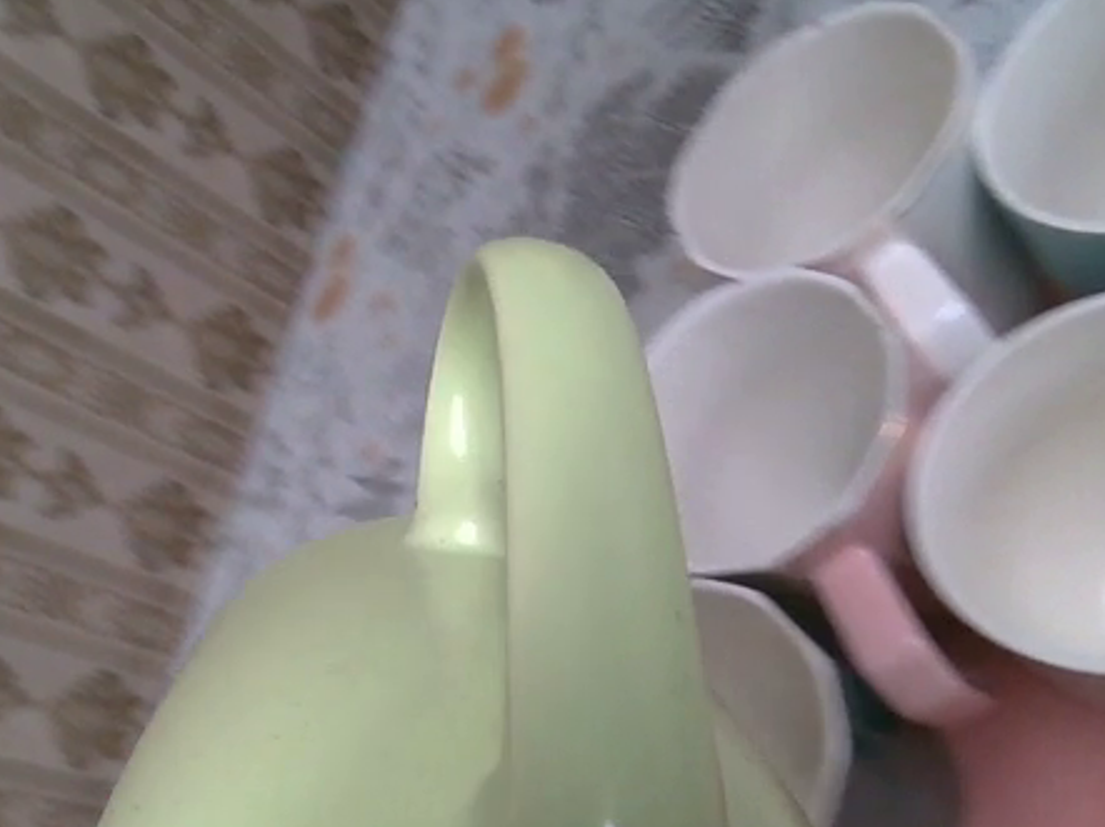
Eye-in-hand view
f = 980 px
(1) What width must the gripper clear to close on the handle near (886, 640)? Use inches. Number only.
Solution: 0.6
(2) Tell me the distance from the viewpoint to the pink mug near (791, 396). Use inches. Number only.
Solution: 10.8
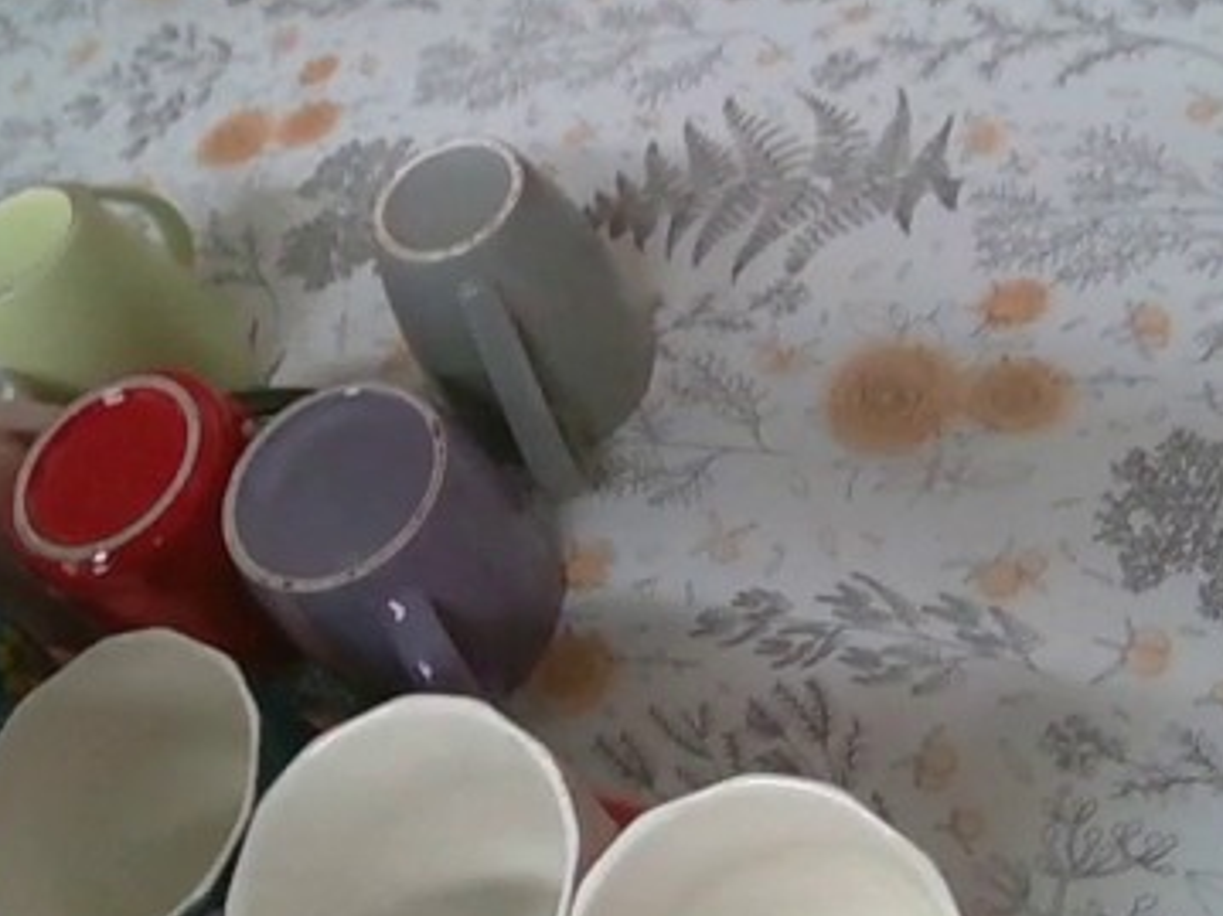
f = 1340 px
(3) Tell me the distance from the viewpoint to the red mug near (117, 498). Use inches. Number only.
Solution: 16.6
